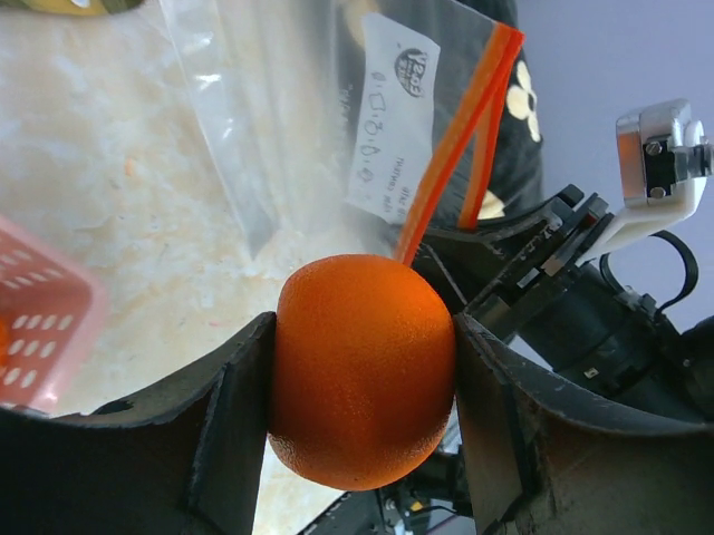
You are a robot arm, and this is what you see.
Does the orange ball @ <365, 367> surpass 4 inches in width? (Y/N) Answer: N
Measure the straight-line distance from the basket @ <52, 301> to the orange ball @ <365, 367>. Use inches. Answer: Approx. 7.9 inches
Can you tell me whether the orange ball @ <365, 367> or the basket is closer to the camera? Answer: The orange ball
